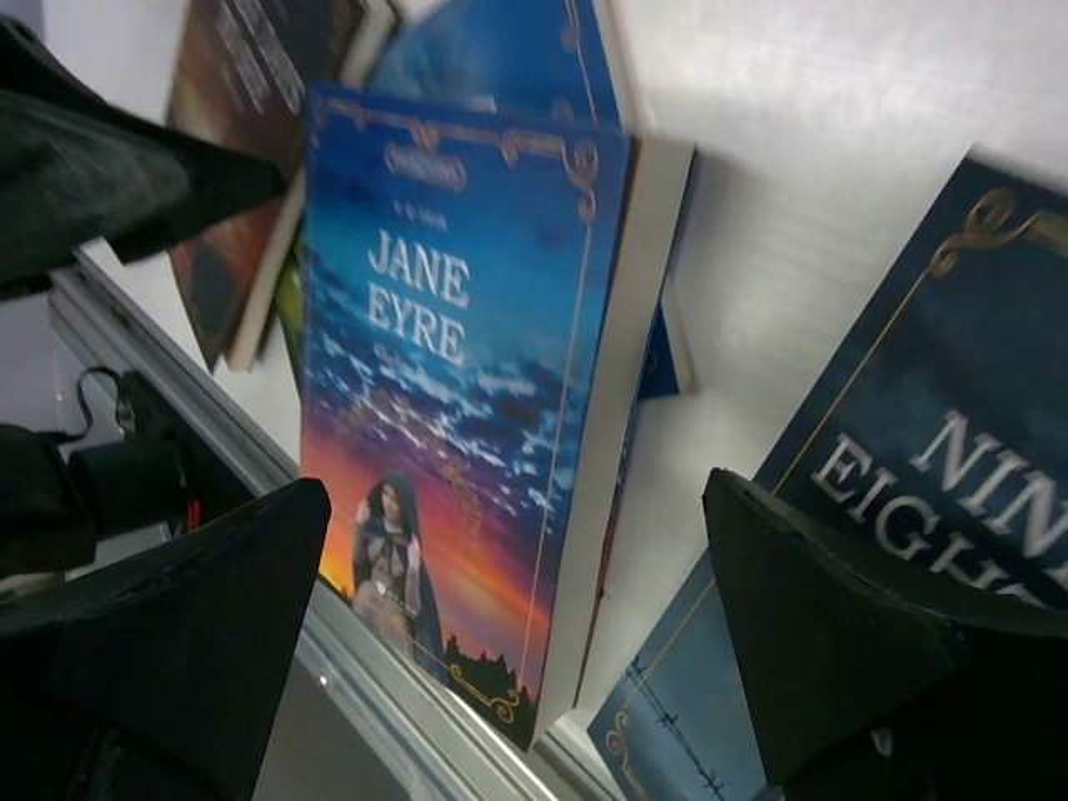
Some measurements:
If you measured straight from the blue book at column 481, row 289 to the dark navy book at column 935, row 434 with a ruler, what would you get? Approximately 12.2 centimetres.
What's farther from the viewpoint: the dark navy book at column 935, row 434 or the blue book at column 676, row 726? That would be the blue book.
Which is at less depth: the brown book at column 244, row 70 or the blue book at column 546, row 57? Closer: the blue book
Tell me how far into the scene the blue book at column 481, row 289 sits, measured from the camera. I'd estimate 19.4 centimetres.
